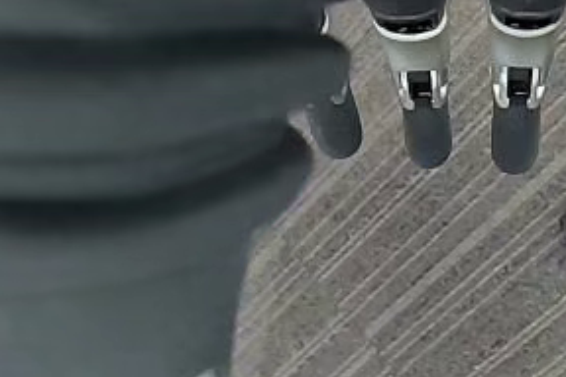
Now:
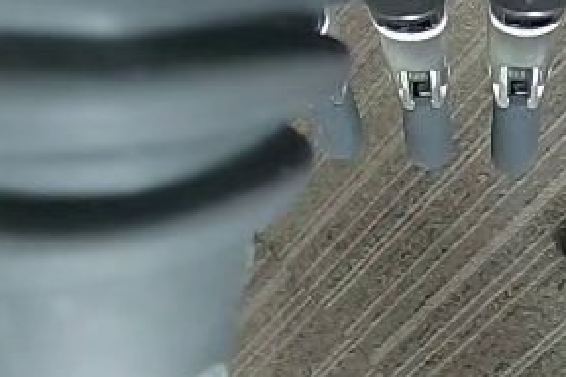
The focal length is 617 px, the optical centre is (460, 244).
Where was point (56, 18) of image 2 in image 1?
on the gripper
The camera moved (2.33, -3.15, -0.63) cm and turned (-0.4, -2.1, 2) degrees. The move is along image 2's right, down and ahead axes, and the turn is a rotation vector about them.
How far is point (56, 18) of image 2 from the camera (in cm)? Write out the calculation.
Match in image 1: it moves with the camera, so can't triangulate
Estimated depth ≈ 3.9 cm
